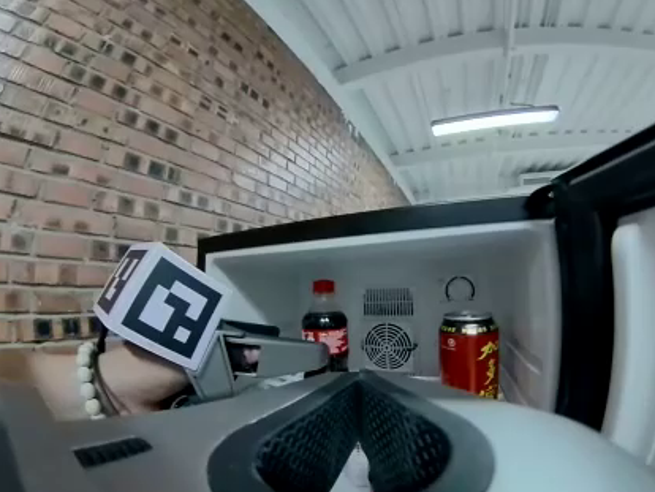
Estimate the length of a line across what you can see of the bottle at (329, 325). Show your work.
True size: about 5.6 cm
Edges: (302, 325), (347, 325)
Size in pixels = 347 - 302 = 45 px
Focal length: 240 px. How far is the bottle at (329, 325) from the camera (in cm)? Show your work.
Depth = focal length * true size / size in pixels = 240 * 5.6 / 45 = 29.9 cm
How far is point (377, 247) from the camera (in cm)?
22.5
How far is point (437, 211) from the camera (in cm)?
18.9
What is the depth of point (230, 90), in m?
0.72
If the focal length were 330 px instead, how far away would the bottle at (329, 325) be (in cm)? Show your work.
Depth = focal length * true size / size in pixels = 330 * 5.6 / 45 = 41.1 cm
